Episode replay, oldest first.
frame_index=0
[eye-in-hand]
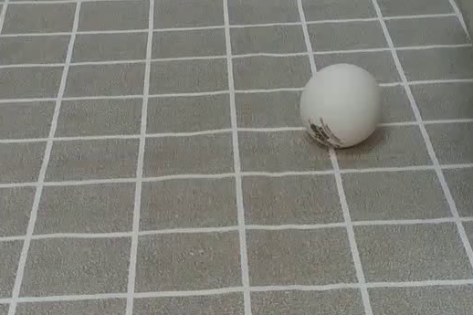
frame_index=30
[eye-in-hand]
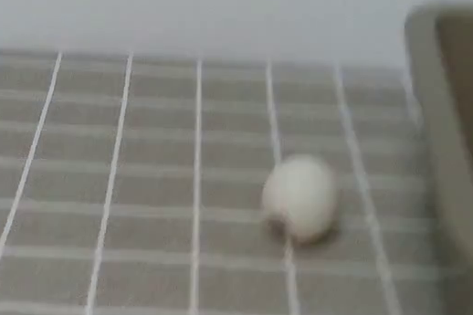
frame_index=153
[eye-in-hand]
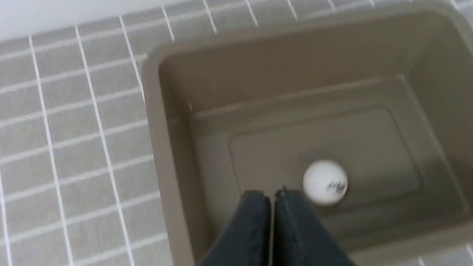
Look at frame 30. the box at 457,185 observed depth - 12.1 inches
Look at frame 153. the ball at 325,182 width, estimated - 1.7 inches
